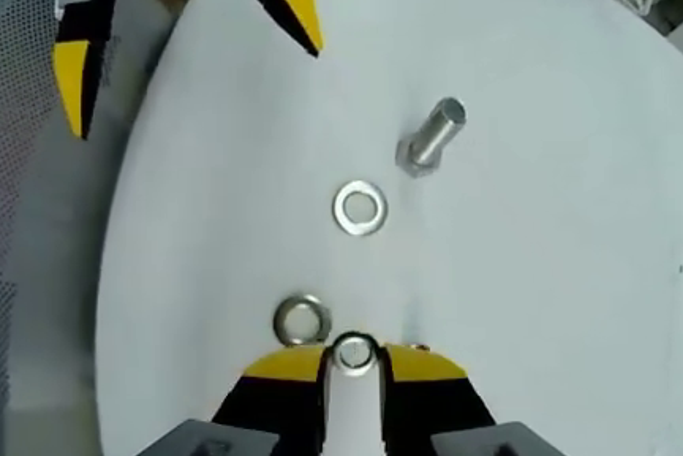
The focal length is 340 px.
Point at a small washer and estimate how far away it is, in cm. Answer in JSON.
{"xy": [354, 189], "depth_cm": 22.0}
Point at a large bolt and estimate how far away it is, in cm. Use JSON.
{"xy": [418, 152], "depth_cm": 20.7}
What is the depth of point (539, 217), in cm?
23.1
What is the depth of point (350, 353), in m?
0.127
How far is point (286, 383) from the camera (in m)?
0.079
